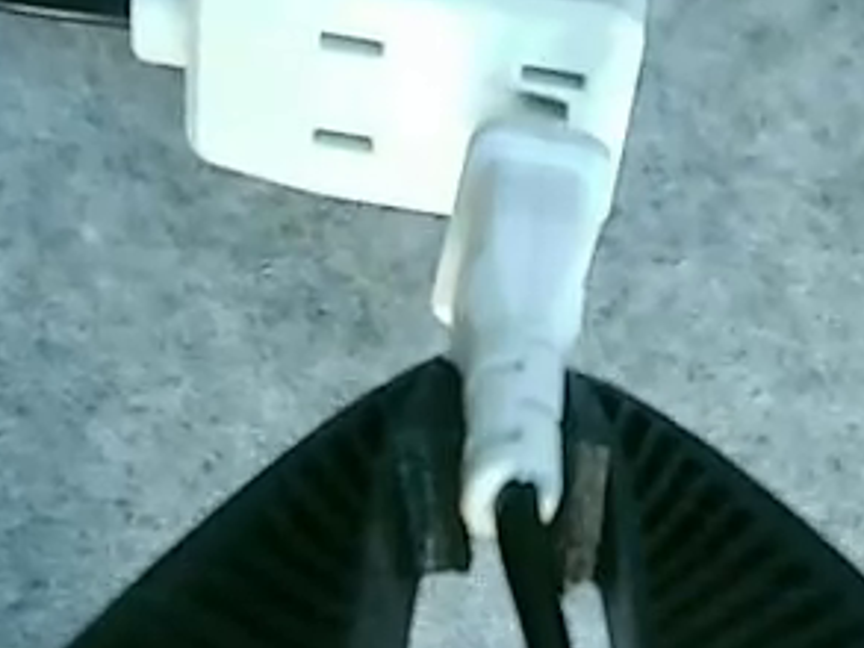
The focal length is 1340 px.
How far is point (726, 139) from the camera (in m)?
0.167
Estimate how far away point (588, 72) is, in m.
0.147
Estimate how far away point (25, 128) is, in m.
0.170
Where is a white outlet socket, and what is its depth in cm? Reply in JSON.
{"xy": [375, 48], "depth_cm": 14.7}
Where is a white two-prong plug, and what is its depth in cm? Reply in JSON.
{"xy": [526, 245], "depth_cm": 12.8}
